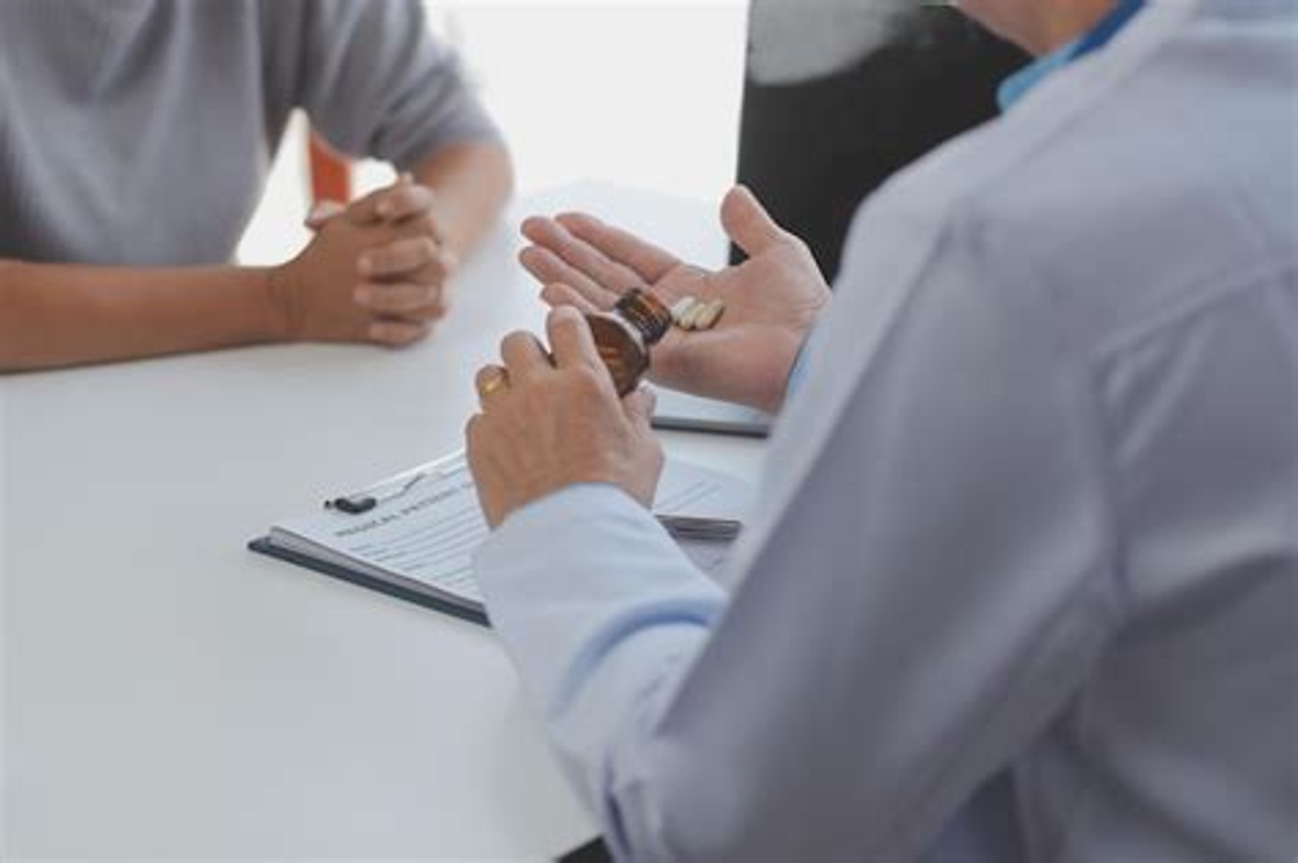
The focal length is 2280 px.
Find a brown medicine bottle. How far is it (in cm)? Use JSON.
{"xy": [631, 335], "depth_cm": 131.2}
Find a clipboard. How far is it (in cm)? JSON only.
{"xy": [450, 532], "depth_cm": 137.4}
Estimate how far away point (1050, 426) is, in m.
0.944
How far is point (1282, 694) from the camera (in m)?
0.999
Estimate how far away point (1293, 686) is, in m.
0.998
